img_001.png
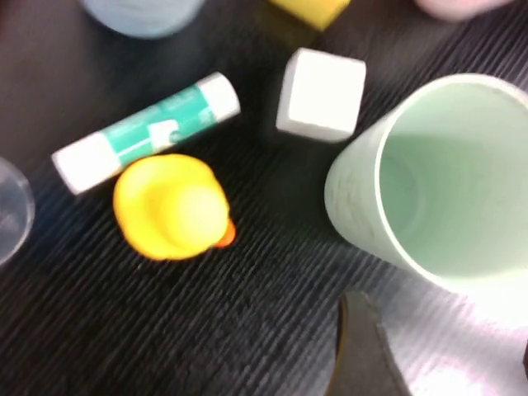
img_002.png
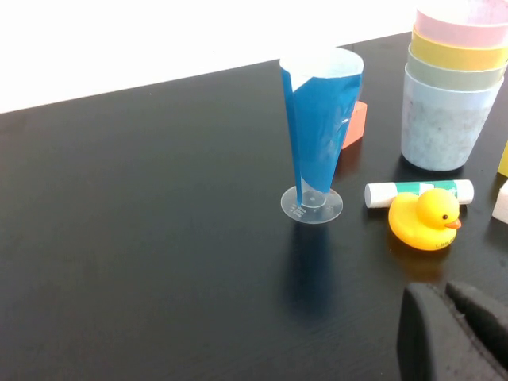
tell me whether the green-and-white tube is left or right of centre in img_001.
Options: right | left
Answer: left
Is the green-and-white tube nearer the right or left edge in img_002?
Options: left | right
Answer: right
